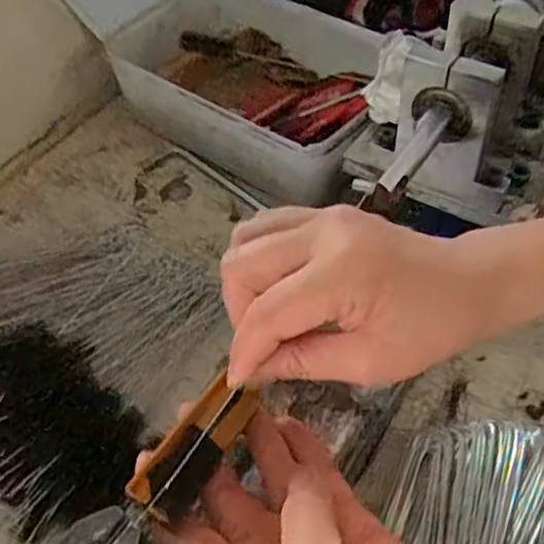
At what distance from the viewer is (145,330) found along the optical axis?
1.637ft

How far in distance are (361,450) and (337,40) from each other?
40.2cm

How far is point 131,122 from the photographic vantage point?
0.68 m

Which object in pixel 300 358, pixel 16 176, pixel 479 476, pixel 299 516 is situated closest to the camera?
pixel 299 516

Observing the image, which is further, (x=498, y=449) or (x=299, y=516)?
(x=498, y=449)

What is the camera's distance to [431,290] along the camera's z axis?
10.78 inches

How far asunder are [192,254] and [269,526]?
1.018 ft

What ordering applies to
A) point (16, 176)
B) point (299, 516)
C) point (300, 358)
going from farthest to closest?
1. point (16, 176)
2. point (300, 358)
3. point (299, 516)

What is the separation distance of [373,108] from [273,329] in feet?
0.96

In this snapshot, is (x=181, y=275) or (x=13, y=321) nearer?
(x=13, y=321)

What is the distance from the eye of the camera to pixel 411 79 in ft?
1.43

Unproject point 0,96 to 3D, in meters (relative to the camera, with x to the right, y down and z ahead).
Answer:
(-0.275, -0.177, 0.680)

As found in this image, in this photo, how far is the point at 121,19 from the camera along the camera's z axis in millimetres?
653

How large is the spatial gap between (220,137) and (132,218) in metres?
0.11

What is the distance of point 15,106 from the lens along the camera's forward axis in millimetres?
687

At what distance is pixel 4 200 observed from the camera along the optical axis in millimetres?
623

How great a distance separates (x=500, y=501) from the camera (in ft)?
1.34

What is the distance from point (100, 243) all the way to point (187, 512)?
1.087 feet

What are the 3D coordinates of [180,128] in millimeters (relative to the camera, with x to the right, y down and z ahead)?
(-85, -133, 624)

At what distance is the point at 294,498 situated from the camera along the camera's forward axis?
266 millimetres

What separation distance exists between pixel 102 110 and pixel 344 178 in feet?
0.96

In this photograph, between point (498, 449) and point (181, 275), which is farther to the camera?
point (181, 275)

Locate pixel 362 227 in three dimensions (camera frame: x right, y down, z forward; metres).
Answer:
(0.036, -0.018, 0.271)
